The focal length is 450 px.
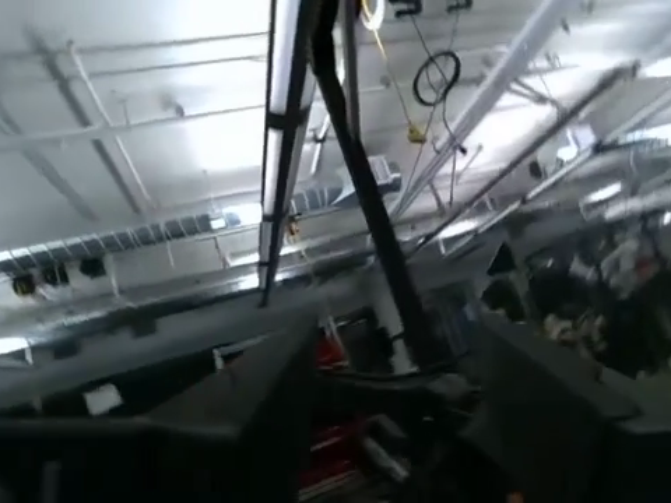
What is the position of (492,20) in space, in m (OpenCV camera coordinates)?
(0.871, -1.281, 2.462)

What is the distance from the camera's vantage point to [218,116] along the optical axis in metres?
2.549

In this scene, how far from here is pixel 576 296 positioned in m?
4.283

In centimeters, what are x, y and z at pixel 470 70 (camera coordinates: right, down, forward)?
(85.0, -114.0, 281.2)

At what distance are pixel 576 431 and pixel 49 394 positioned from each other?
546.3 cm

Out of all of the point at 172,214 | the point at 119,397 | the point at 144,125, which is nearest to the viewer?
the point at 144,125

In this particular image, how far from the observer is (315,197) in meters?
3.621

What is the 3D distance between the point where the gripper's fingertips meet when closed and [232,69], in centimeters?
239.5

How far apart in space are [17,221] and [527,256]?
14.012 ft

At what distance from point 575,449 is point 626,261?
16.329 ft

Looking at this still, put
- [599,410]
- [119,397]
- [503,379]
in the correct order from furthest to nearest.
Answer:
[119,397], [503,379], [599,410]

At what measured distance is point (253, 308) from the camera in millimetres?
5156

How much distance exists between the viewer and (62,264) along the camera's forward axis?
132.04 inches

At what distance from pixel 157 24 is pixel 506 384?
2.253 m

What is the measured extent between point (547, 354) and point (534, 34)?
283.9cm

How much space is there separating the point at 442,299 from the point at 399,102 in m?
2.404

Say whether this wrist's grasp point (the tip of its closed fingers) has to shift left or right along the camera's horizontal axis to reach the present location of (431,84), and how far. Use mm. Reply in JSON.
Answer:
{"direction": "right", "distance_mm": 596}

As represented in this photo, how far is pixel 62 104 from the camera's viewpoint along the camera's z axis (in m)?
2.248

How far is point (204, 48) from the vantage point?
2.119 metres

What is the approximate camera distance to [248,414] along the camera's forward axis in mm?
61

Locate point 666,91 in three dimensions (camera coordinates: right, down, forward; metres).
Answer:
(2.611, -1.265, 3.423)

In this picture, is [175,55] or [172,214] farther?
[172,214]

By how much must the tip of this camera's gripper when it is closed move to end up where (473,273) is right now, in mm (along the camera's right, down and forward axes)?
(1423, 207, 4551)

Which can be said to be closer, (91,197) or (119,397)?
(91,197)

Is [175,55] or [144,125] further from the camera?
[144,125]

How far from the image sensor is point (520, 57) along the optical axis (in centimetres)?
260.9

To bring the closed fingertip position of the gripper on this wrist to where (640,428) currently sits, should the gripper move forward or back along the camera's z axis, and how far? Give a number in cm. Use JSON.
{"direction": "back", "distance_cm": 5.4}
